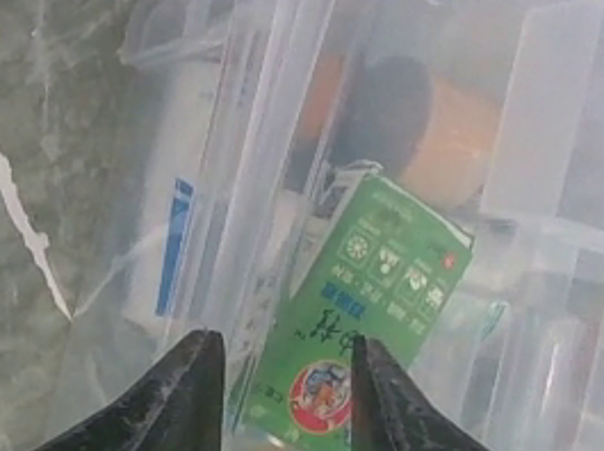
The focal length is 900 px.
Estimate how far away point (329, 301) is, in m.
0.178
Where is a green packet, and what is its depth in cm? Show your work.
Location: (388, 263)
Edge pixels: (276, 437), (415, 198)
Span in pixels = √((415 − 276)² + (437 − 198)²) = 276 px
Real span ≈ 5.6 cm
Distance = focal length × real span / span in pixels = 900 × 5.6 / 276 = 18.3 cm
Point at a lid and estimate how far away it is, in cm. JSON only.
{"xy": [550, 64], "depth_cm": 19.7}
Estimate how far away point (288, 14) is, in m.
0.167
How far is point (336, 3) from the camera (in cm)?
17.2
